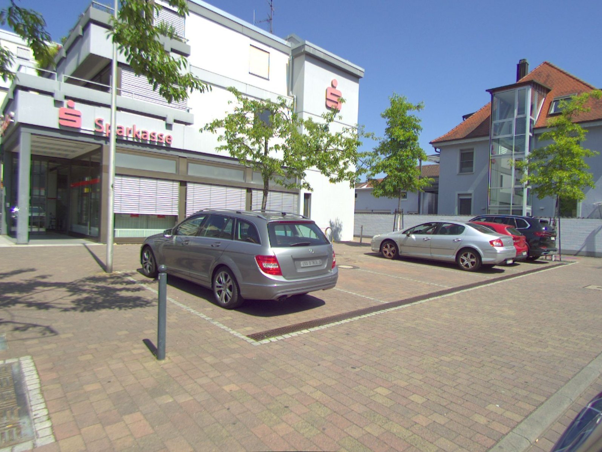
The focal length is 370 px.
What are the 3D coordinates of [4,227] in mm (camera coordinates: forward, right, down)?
(14629, -11701, 43)

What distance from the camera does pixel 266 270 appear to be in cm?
515

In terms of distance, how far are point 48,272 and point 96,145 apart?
687 centimetres

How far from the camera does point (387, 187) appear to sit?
1566cm

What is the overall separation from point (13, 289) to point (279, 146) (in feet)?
20.6

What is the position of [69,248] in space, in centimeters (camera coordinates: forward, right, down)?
(1099, -686, 63)

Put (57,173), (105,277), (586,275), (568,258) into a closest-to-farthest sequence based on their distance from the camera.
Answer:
(105,277) < (586,275) < (568,258) < (57,173)

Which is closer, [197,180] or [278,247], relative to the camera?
[278,247]

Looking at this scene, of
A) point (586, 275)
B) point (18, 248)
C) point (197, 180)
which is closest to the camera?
point (18, 248)

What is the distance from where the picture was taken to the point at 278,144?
389 inches

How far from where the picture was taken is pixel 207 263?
597 centimetres

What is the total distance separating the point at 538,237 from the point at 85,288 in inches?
582

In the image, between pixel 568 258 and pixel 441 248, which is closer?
pixel 441 248

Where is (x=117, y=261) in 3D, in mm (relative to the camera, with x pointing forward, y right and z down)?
(9170, -4526, 837)

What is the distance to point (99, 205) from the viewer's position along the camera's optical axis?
12612mm

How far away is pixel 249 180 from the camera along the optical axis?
1656 centimetres

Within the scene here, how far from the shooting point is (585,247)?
63.5ft

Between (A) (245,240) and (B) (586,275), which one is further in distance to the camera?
(B) (586,275)

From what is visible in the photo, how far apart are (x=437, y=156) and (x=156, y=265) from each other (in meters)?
28.1

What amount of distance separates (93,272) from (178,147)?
7.64 m

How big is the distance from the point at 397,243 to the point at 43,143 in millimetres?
12566

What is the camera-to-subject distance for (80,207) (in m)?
22.9

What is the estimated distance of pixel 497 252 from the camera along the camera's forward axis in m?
10.7
